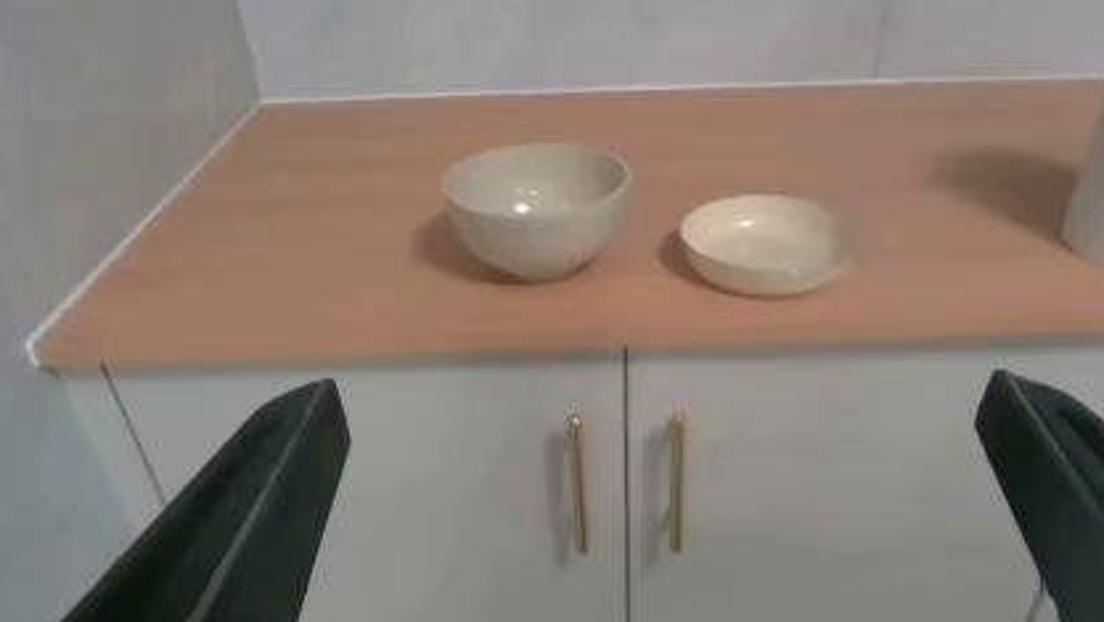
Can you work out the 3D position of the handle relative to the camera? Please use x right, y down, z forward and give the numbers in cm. (-2.6, -1.2, 65.3)
